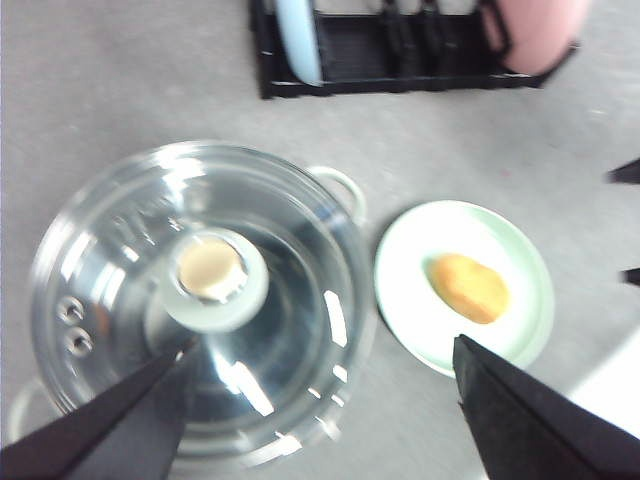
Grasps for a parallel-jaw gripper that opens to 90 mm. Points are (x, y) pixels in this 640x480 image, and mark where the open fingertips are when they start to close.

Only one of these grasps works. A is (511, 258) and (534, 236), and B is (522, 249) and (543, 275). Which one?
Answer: A

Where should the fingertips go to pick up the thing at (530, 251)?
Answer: [[523, 272], [542, 253]]

